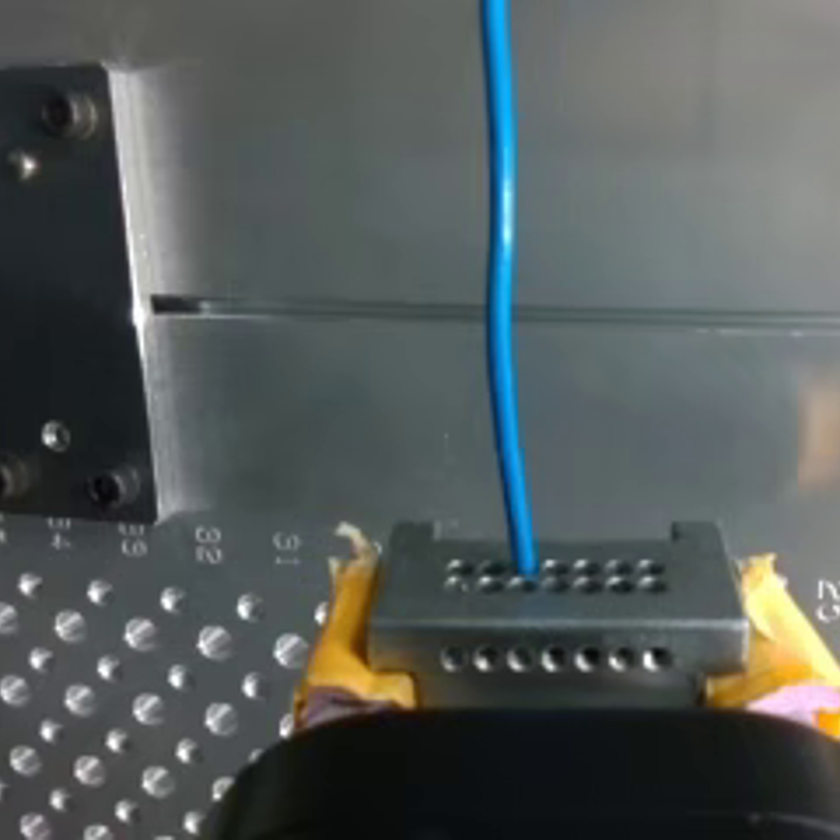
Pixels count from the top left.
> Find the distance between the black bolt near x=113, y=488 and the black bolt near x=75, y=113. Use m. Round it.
0.08 meters.
